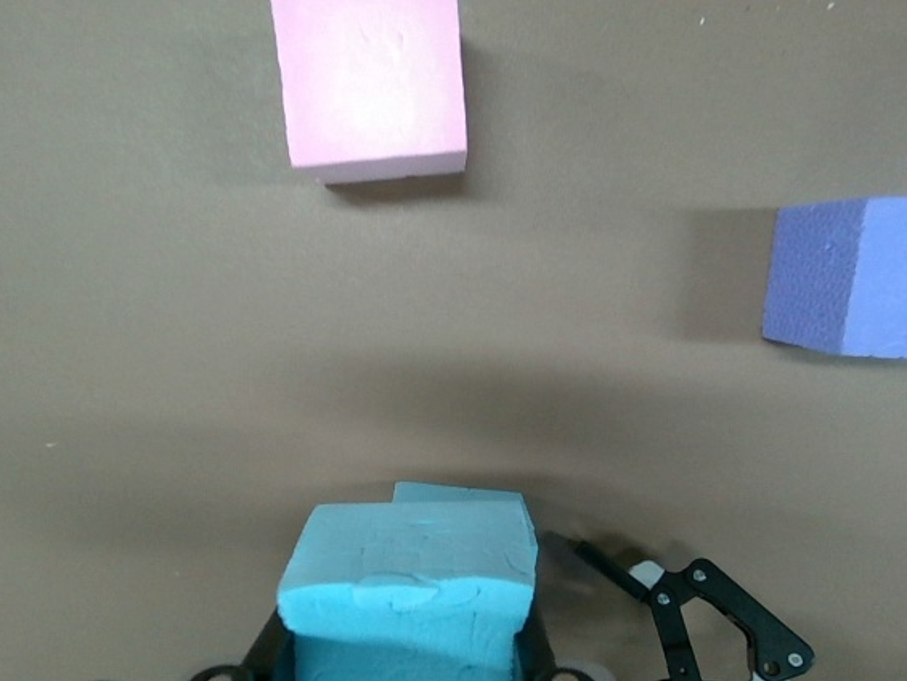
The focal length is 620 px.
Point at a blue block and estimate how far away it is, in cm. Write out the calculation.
Location: (862, 281)
Edges: (860, 199), (860, 355)
Apparent span = 355 − 199 = 156 px
Actual span ≈ 5.9 cm
Distance from the camera = focal length × actual span ÷ apparent span = 620 × 5.9 ÷ 156 = 23.4 cm
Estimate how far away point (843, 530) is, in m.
0.317
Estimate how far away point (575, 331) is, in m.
0.292
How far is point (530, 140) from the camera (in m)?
0.274
